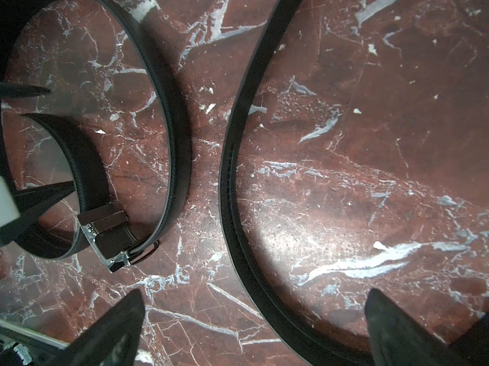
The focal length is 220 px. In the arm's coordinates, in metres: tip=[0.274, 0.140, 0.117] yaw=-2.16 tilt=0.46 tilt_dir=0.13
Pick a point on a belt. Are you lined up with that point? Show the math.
Belt: pixel (9, 11)
Where the gripper would land: (291, 219)
Offset right in the picture: about -0.310 m
Offset up in the picture: about 0.194 m
Picture right, in the arm's axes = (cos(yaw), sin(yaw)) = (cos(-2.16), sin(-2.16)) = (-0.556, -0.831)
Picture up, in the arm's axes = (-sin(yaw), cos(yaw)) = (0.831, -0.556)
Move = offset right * picture right + offset up * picture up = -0.310 * (-0.556, -0.831) + 0.194 * (0.831, -0.556) = (0.334, 0.150) m
Goal = tip + move = (0.274, 0.140) + (0.334, 0.150) = (0.608, 0.290) m
Distance to move = sqrt(0.334^2 + 0.150^2) = 0.366 m
Lined up (within 0.02 m)? 0.366 >= 0.02, so no
